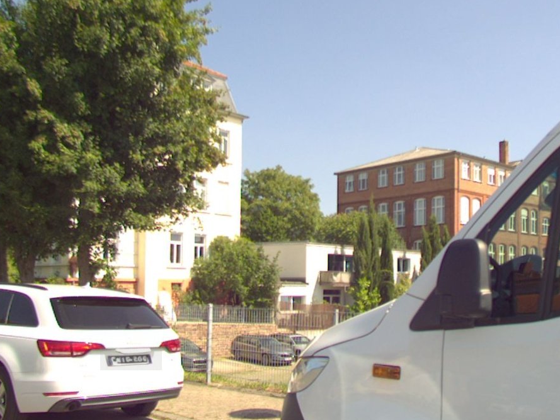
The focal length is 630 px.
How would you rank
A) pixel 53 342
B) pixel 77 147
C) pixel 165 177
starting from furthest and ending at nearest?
pixel 165 177
pixel 77 147
pixel 53 342

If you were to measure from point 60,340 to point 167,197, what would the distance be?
26.8ft

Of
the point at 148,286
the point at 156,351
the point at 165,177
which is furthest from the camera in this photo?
the point at 148,286

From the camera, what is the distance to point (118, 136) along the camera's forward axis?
13.3 metres

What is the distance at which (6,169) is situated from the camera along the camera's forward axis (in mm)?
13366

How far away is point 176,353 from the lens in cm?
662

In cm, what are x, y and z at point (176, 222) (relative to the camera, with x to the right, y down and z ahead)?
(-250, 31, 1520)

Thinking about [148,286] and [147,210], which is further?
[148,286]

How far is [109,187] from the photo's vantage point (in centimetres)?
1277

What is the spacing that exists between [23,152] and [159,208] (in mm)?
2985

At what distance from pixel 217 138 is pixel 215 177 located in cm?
104

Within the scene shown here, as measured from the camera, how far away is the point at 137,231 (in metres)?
13.0

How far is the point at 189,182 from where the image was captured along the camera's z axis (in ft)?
49.1

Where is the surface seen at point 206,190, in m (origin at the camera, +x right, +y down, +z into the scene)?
(-1.68, -0.42, 14.55)

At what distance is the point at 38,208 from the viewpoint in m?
14.2

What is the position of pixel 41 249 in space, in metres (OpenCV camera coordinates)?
(-5.04, 0.82, 13.46)

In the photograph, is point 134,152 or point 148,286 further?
point 148,286

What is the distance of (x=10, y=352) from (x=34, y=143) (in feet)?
29.1

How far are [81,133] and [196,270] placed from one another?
2835 centimetres

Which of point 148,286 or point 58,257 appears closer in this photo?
point 58,257

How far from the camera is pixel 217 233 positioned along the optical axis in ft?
144

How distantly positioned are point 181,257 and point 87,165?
1129 inches

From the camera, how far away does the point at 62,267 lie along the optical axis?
49.4 ft
